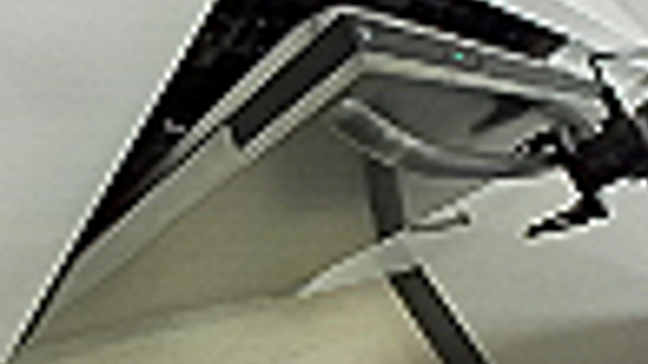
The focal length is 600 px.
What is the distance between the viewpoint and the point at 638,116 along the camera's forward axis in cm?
67.7

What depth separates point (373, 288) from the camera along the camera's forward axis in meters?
1.70

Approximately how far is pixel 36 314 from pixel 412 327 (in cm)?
111.5

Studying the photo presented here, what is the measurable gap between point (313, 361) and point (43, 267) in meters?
0.79

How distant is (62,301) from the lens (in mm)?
789

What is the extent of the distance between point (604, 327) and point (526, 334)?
7.18 inches

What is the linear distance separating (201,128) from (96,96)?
4.54 inches

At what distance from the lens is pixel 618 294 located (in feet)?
4.45

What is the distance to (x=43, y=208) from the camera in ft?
2.02

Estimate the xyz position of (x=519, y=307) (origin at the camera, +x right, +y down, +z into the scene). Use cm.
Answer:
(47.7, 31.0, 148.8)

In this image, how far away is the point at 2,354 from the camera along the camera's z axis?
0.83m

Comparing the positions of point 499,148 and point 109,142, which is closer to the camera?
point 109,142

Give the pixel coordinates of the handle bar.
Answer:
[419, 155]

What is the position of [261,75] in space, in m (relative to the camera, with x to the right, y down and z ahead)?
(-0.058, -0.096, 0.548)

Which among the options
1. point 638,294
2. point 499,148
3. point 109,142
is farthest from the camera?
point 638,294

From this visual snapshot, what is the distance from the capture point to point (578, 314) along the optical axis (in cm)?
140.6

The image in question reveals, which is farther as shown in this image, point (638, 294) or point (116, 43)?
point (638, 294)

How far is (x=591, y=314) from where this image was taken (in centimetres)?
138.8
